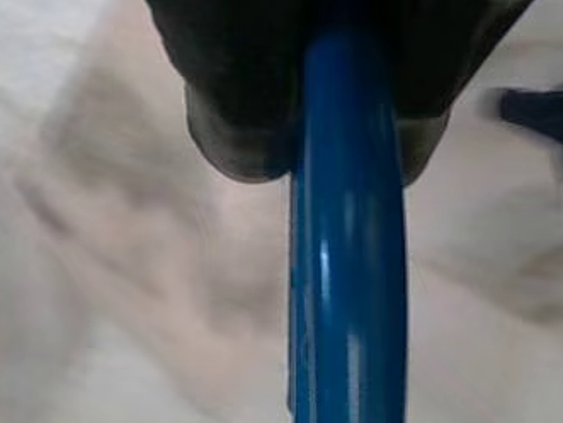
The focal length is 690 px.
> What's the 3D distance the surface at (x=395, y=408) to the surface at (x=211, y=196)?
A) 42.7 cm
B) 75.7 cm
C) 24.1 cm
B
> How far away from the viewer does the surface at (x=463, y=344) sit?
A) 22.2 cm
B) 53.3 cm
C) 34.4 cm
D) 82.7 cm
D
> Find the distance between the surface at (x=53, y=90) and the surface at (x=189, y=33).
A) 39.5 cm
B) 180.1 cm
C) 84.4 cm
C
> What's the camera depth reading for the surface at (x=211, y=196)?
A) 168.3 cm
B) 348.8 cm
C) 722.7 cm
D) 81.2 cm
D
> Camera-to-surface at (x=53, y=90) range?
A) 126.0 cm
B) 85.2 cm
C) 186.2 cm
B
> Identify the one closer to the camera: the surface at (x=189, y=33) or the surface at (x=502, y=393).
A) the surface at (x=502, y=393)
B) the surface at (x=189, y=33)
B
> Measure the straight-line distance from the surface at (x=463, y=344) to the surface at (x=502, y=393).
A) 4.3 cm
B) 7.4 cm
B
